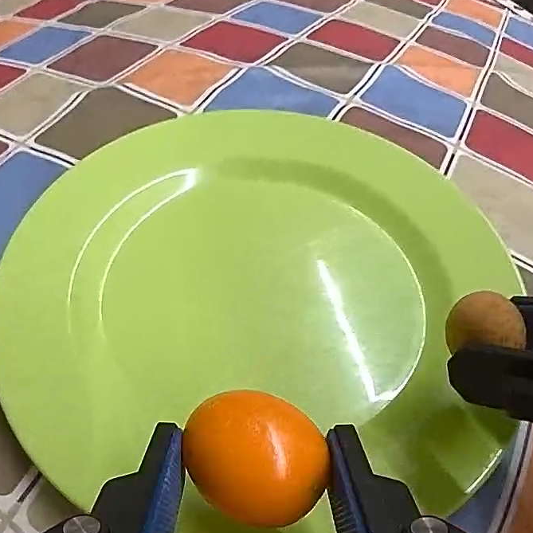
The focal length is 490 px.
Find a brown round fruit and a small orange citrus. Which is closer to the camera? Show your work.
Brown round fruit: at (483, 316), depth ≈ 13.6 cm
Small orange citrus: at (257, 456), depth ≈ 10.4 cm
Compare the depths: 10.4 < 13.6
Closer: small orange citrus
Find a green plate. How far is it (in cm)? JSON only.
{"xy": [288, 256], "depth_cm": 21.2}
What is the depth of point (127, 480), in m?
0.092
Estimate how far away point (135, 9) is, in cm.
38.9
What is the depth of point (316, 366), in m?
0.182
